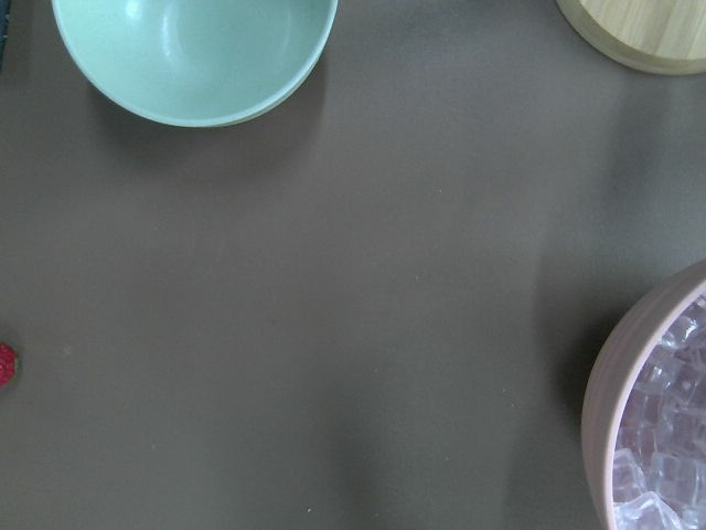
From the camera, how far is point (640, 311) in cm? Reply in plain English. It's roughly 23.4 cm from the lens.
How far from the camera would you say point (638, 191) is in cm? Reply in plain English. 29.5 cm or so.
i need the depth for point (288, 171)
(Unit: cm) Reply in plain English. 29.7 cm.
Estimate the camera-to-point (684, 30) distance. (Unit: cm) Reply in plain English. 28.0 cm or so.
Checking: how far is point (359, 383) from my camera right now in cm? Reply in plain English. 30.4 cm.
